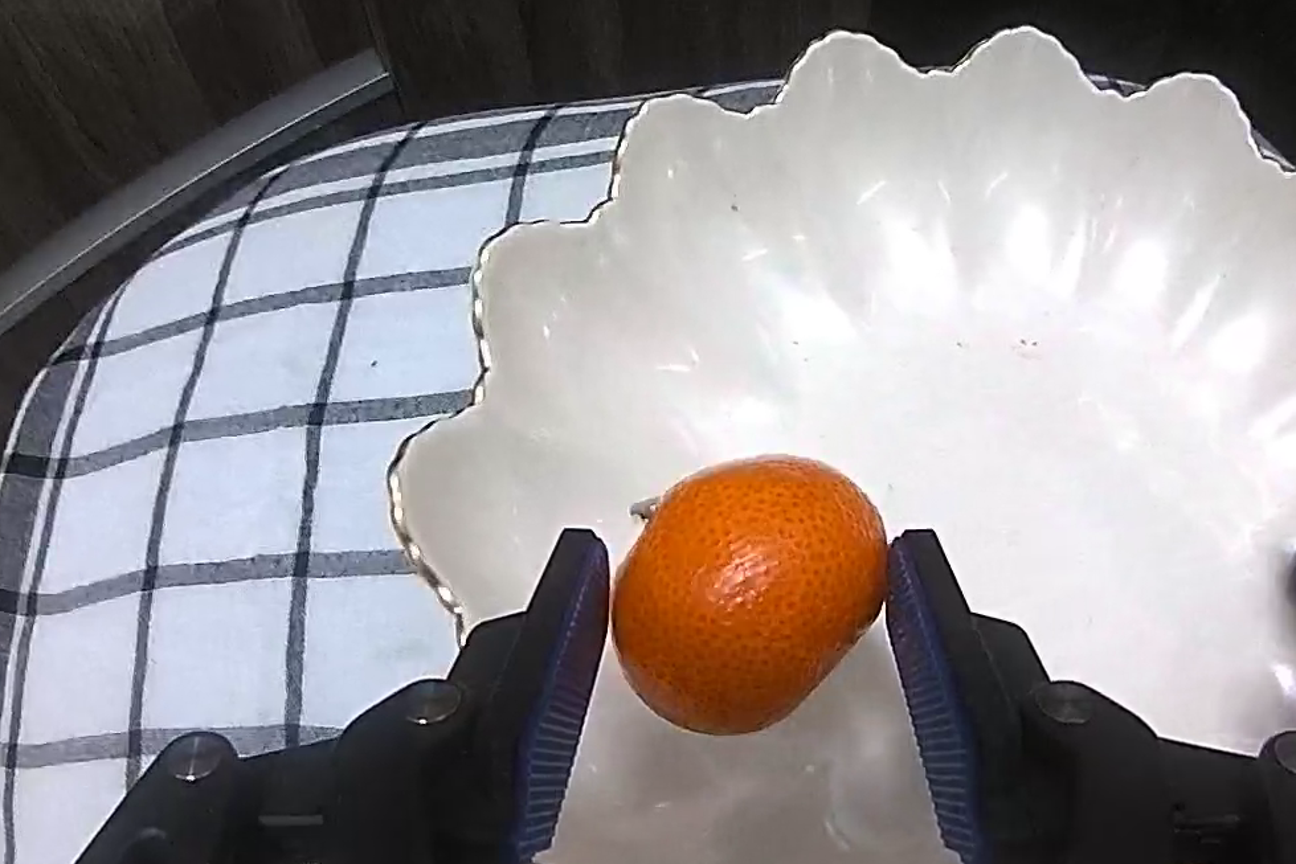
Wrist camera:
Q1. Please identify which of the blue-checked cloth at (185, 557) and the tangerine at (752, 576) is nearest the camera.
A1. The nearer one is the tangerine.

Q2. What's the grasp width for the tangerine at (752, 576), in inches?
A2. I'd put it at 1.7 in.

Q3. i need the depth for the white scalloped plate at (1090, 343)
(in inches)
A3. Looks like 9.6 in.

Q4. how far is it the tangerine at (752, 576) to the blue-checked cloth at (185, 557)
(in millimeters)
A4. Roughly 207 mm in a straight line.

